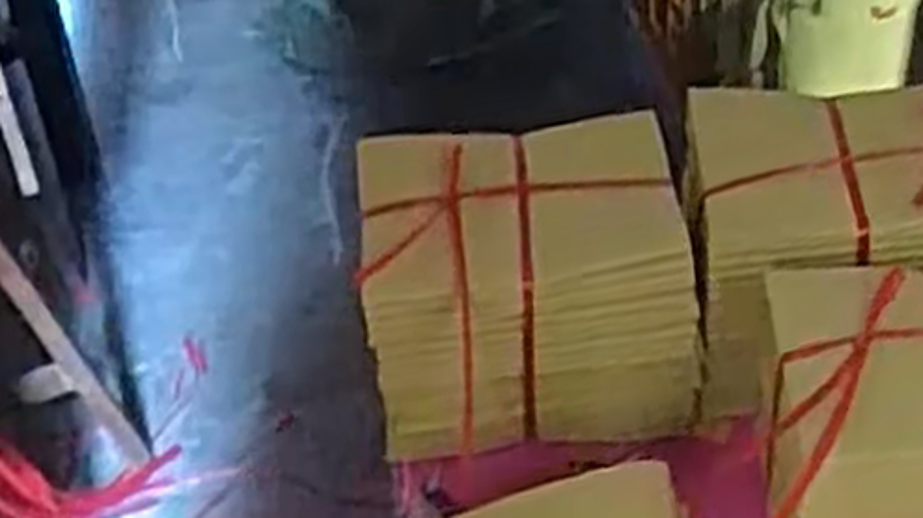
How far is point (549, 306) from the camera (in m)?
0.695
